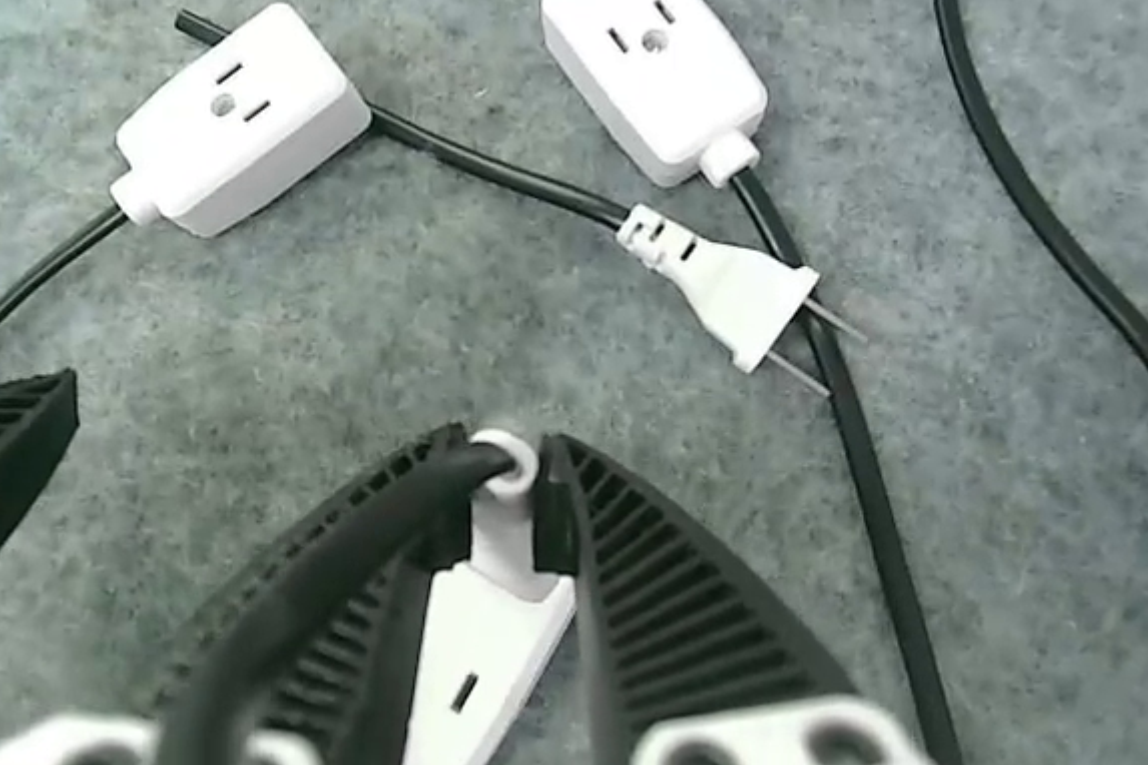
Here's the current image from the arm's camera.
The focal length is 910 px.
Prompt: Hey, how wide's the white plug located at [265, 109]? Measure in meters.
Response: 0.03 m

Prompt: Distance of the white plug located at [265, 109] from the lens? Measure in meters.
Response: 0.19 m

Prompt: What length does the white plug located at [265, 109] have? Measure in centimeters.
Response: 5 cm

